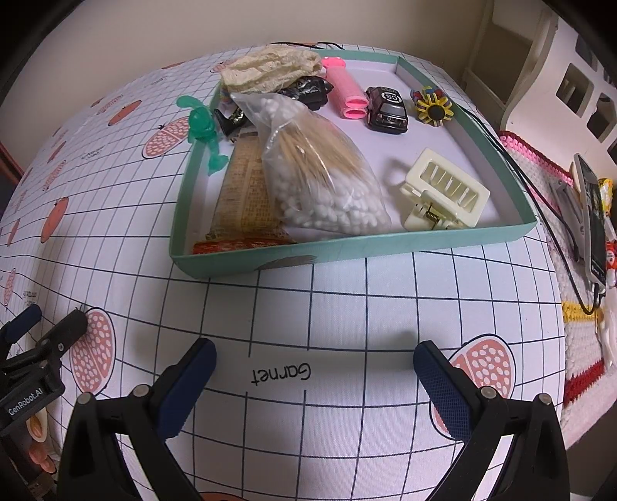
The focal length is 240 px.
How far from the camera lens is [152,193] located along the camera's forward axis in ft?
0.511

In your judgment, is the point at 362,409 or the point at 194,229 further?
the point at 194,229

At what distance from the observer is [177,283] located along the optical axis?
12.7 centimetres

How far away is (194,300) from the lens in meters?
0.123

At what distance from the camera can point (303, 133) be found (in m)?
0.108

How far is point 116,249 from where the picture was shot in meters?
0.138

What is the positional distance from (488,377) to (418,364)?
58mm

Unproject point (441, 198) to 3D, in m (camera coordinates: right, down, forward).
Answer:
(0.073, -0.041, 0.115)

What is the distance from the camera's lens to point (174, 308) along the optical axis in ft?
0.399

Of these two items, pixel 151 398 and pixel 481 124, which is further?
pixel 481 124

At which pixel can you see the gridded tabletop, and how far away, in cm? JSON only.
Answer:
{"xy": [347, 308], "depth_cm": 12.1}

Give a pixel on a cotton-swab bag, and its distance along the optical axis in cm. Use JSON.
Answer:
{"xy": [320, 177], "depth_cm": 10.9}

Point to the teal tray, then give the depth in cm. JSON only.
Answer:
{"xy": [347, 245], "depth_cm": 11.4}

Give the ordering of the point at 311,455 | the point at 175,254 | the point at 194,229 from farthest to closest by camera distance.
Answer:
the point at 194,229 → the point at 175,254 → the point at 311,455

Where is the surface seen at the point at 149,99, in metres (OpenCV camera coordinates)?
(-0.274, -0.289, 0.244)

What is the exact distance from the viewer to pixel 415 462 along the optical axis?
3.46 inches

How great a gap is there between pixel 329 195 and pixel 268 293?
6.0 cm

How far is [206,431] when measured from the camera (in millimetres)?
96

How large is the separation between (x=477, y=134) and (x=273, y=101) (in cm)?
16.7

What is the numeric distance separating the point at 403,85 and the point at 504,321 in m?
0.289
